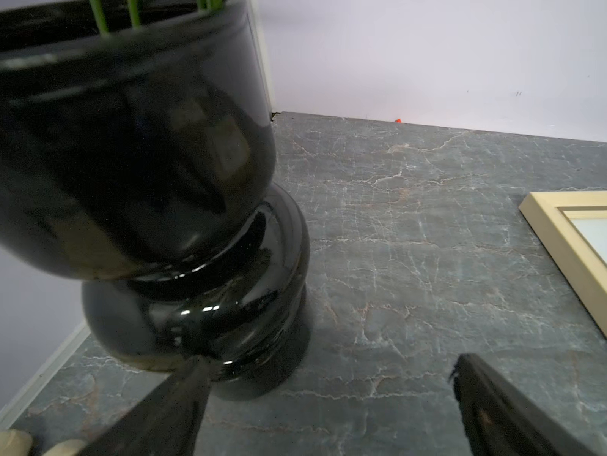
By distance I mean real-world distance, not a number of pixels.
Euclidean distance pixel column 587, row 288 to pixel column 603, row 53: 29.3 centimeters.
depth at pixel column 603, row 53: 26.7 centimeters.
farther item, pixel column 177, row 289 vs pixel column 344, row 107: Pixel column 344, row 107.
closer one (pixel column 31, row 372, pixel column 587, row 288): Pixel column 587, row 288.
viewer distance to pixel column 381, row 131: 37.0 centimeters.
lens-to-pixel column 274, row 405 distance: 16.6 centimeters.
